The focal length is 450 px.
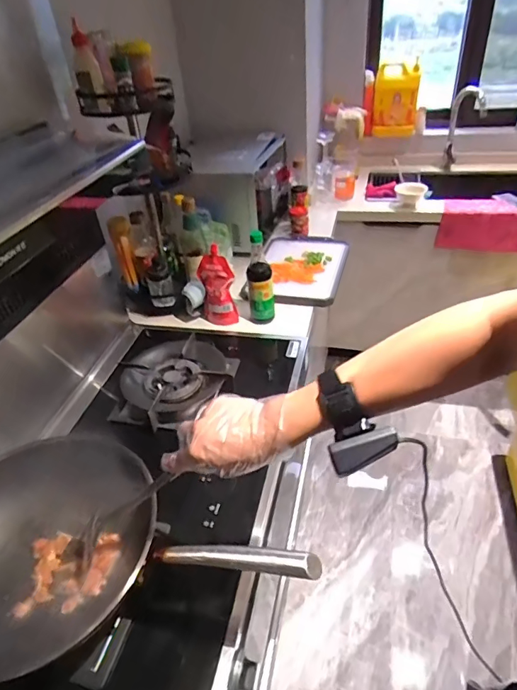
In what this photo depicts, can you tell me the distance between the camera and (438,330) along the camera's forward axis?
1.305ft

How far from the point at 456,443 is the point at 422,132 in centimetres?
144.6

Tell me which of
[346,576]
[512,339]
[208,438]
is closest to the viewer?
[512,339]

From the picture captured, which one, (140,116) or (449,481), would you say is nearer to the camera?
(140,116)

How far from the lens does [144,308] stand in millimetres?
1308

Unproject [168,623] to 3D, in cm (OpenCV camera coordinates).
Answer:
(-13.4, 41.3, 66.5)

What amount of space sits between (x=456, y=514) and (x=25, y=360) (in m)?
1.521

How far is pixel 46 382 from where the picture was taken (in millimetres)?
1215

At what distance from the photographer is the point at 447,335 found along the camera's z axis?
1.298 ft

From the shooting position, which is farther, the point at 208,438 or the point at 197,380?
the point at 197,380

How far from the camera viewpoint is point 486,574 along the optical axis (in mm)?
1474

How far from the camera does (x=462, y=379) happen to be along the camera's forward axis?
0.422 meters

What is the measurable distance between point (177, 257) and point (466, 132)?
1532 mm

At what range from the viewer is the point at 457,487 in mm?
1704

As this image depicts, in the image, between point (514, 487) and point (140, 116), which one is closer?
point (140, 116)

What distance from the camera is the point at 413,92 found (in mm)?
2008

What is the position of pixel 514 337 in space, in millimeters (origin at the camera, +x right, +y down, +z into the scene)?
(217, -6, 379)

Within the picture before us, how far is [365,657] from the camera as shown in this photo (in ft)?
4.259

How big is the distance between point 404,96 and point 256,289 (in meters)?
1.483

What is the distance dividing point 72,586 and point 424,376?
1.824 feet

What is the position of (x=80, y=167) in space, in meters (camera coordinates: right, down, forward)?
(-0.416, -0.414, 1.044)

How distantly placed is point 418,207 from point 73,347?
4.565 feet

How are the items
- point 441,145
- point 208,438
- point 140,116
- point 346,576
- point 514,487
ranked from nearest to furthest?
point 208,438 → point 140,116 → point 346,576 → point 514,487 → point 441,145
